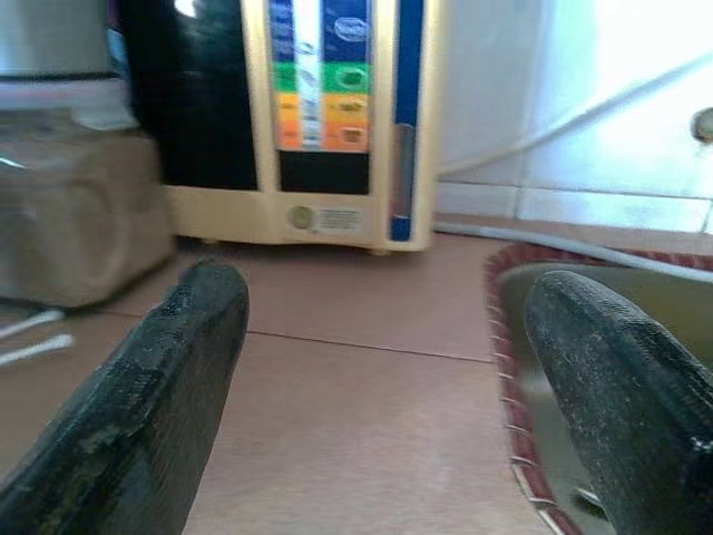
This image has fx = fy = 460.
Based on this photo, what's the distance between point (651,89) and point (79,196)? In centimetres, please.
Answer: approx. 49.9 cm
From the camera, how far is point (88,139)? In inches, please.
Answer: approx. 10.7 in
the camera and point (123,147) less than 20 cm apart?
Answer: no
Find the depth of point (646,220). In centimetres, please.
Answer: approx. 47.7 cm
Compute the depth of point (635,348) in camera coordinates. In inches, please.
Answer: approx. 2.7 in
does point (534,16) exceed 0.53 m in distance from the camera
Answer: no
